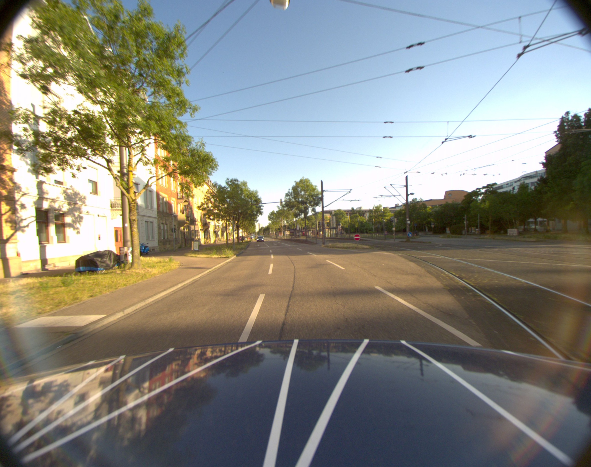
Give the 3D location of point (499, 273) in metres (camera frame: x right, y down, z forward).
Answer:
(6.82, 1.25, 7.00)

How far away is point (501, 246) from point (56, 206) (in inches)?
1157

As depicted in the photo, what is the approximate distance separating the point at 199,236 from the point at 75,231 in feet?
99.0

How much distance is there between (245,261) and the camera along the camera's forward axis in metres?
14.1

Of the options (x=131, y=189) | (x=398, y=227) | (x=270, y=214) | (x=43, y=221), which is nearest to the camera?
(x=131, y=189)

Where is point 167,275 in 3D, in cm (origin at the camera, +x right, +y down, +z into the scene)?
(-578, 178, 925)

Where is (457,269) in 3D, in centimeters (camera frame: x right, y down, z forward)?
(602, 127, 775)

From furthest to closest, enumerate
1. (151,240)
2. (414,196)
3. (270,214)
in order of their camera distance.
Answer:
(270,214) > (414,196) > (151,240)

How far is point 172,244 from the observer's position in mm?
28895

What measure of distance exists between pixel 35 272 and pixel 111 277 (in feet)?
20.9

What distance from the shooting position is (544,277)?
243 inches

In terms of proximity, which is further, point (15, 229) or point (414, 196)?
point (414, 196)

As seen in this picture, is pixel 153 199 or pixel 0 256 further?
pixel 153 199

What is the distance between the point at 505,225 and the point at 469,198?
7.29m

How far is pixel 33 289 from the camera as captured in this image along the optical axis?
7.30m

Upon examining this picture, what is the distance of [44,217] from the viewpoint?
1191 centimetres

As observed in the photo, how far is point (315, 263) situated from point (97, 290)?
8709 millimetres

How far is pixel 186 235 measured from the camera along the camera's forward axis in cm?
3598

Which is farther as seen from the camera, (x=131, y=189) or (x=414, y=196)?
(x=414, y=196)

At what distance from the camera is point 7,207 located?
977 centimetres

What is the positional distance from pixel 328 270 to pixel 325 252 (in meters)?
7.40

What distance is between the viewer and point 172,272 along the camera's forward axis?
33.0ft

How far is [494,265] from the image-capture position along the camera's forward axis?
8156 mm
